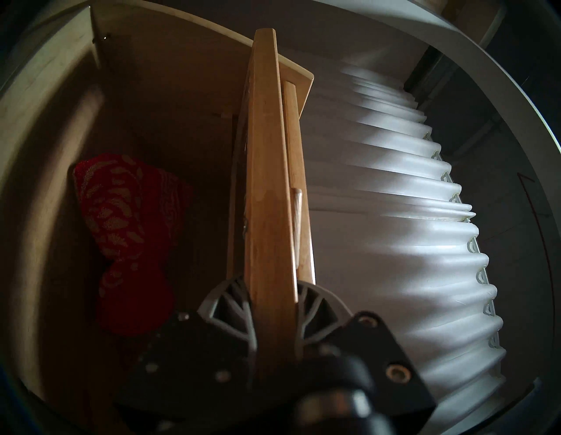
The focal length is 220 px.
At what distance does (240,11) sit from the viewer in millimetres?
1729

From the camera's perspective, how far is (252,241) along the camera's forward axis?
102 mm

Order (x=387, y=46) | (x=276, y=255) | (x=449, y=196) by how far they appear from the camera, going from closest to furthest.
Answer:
(x=276, y=255) < (x=449, y=196) < (x=387, y=46)

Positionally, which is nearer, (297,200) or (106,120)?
(297,200)

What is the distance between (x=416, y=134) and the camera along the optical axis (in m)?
1.988

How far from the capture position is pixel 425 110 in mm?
2769

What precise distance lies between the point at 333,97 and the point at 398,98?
3.243ft

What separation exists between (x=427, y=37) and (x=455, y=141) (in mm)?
2266

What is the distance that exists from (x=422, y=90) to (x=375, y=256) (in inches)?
109.03

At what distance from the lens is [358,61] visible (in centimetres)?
234.1

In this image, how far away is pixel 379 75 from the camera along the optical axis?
2452 millimetres

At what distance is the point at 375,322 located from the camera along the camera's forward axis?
74mm

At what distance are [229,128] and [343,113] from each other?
173.0 cm

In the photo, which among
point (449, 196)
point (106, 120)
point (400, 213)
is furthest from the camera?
point (449, 196)

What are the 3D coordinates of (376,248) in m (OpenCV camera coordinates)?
(0.584, 0.193, 1.222)

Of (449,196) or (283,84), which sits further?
(449,196)

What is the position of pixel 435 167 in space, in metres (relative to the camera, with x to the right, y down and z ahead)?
(1.442, -0.440, 1.783)

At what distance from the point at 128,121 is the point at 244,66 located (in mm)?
167

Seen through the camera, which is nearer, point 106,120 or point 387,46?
point 106,120

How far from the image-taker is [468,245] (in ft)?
4.957

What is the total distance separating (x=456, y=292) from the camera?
1240 millimetres

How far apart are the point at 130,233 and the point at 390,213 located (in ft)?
4.843

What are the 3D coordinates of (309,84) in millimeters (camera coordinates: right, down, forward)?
(36, -148, 228)
